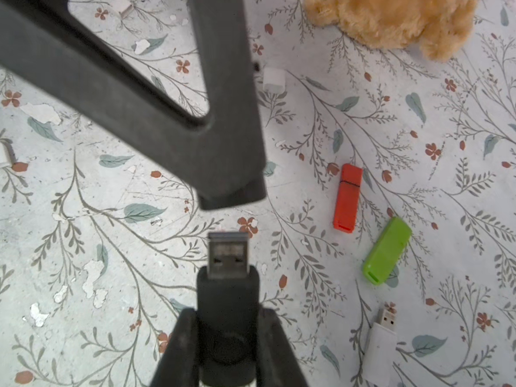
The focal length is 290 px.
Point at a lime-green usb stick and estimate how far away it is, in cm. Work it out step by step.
Position in the image: (386, 251)
Endpoints: (369, 281), (405, 222)
Apparent span = sqrt((405 - 369)^2 + (281 - 222)^2) = 69 px
Physical span: about 5.9 cm
Distance from the camera = focal length * physical span / apparent span = 290 * 5.9 / 69 = 24.8 cm
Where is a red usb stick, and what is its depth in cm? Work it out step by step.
Position in the image: (348, 196)
Endpoints: (343, 231), (353, 165)
Apparent span = sqrt((353 - 343)^2 + (231 - 165)^2) = 67 px
Physical span: about 5.6 cm
Distance from the camera = focal length * physical span / apparent span = 290 * 5.6 / 67 = 24.2 cm
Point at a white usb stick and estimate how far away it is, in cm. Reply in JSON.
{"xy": [380, 351], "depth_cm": 22.1}
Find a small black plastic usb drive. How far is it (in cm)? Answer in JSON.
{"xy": [228, 294], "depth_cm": 9.0}
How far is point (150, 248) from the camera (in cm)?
22.2
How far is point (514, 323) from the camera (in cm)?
25.5
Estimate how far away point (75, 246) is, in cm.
21.4
